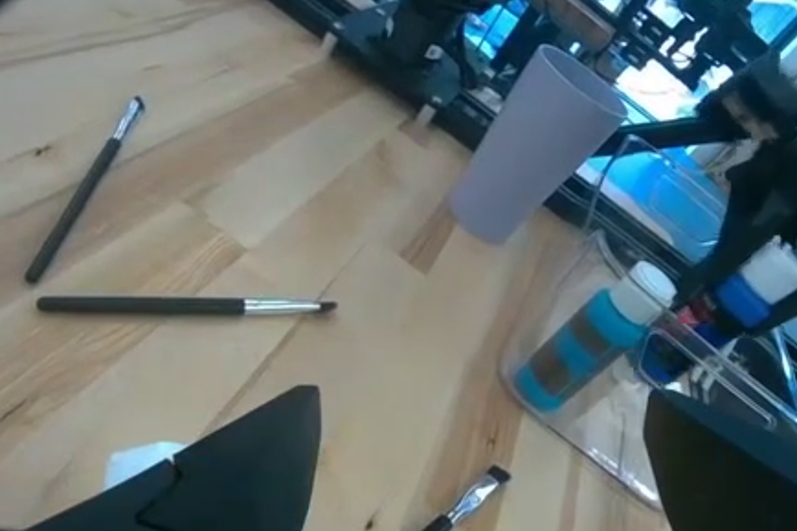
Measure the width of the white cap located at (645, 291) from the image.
Around 3.0 centimeters, I'd say.

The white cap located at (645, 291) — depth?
29.9 centimeters, roughly.

